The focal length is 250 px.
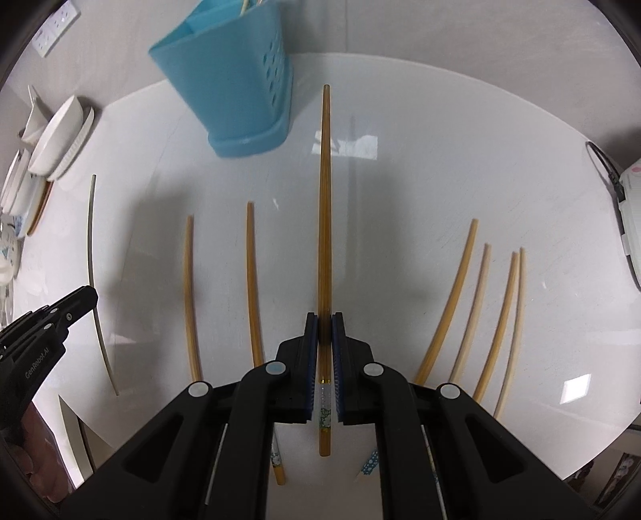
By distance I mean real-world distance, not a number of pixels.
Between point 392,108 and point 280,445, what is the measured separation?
0.321 m

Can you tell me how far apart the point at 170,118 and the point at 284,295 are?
10.89 inches

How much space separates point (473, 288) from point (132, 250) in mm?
316

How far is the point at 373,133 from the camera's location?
20.3 centimetres

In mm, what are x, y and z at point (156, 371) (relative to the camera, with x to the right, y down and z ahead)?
(-154, 100, 169)

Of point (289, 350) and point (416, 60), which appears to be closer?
point (289, 350)

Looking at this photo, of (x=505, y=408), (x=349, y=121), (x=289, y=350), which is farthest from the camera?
(x=349, y=121)

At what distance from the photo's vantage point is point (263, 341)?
17.0 centimetres

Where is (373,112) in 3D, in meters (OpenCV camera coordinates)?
(0.046, -0.146, 0.208)

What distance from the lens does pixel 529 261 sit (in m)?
0.168

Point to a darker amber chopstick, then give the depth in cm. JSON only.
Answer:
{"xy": [325, 200], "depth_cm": 13.4}

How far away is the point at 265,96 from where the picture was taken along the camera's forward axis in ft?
0.503

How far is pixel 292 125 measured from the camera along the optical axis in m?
0.211

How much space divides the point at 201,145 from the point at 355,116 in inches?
6.30

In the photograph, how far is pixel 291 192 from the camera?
7.64 inches

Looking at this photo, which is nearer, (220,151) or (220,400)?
(220,400)

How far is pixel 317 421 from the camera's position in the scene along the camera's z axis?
0.506 feet

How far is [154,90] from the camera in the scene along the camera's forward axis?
0.841 feet

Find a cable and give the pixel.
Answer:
(615, 178)

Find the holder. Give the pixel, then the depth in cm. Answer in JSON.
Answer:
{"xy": [236, 84], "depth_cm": 12.8}
